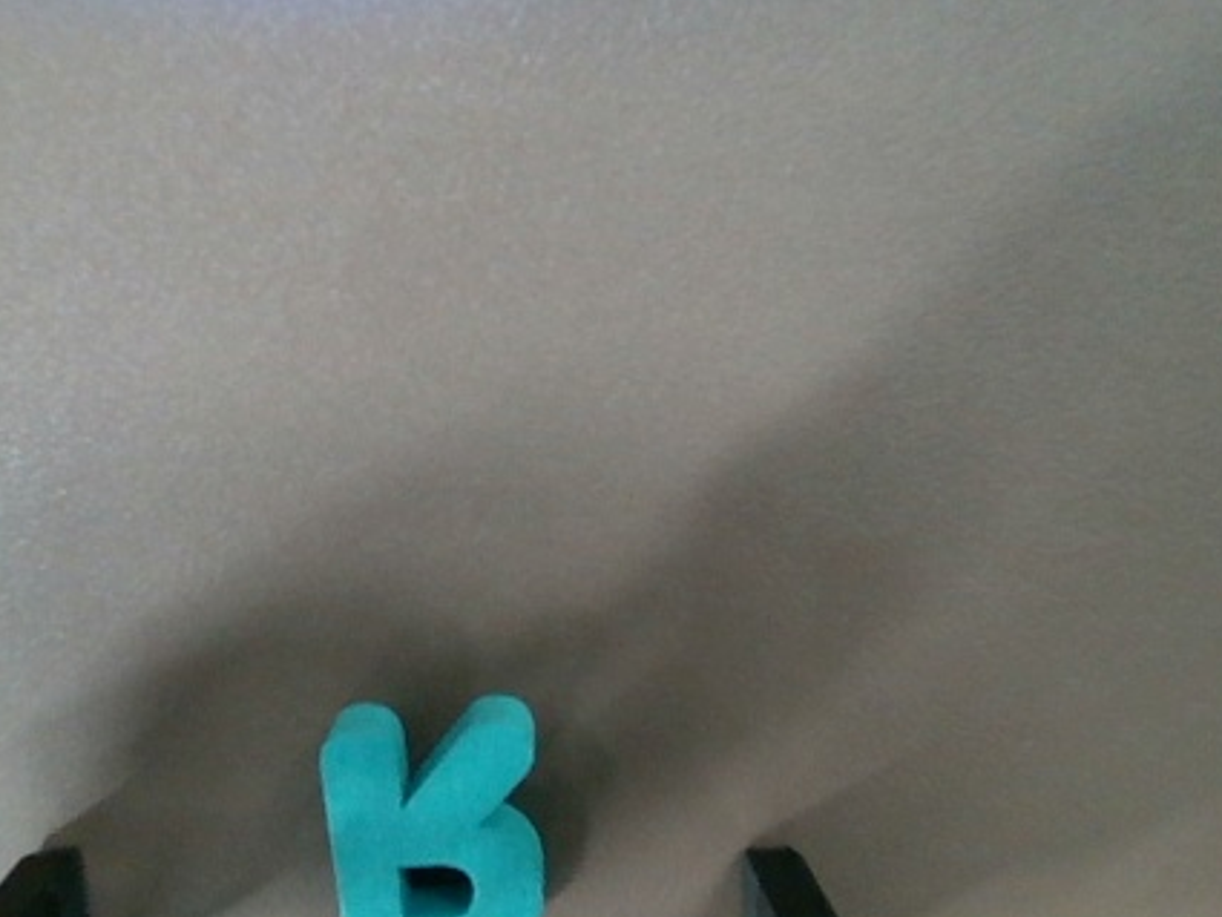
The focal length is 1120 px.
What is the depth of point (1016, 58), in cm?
11.8
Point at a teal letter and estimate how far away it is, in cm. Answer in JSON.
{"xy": [438, 863], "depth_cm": 13.1}
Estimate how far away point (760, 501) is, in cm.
13.0
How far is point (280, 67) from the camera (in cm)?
12.0
